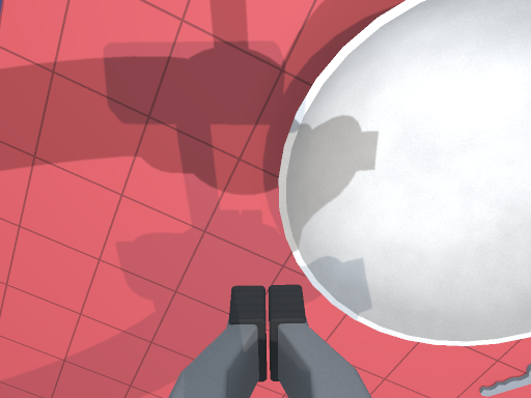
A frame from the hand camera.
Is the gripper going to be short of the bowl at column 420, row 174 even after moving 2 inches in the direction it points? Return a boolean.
True
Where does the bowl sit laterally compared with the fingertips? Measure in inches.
Right by 3.0 inches.
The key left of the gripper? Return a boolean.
False
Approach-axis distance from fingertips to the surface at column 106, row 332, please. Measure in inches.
4.2 inches.
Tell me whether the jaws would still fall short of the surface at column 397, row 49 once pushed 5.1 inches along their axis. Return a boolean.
False
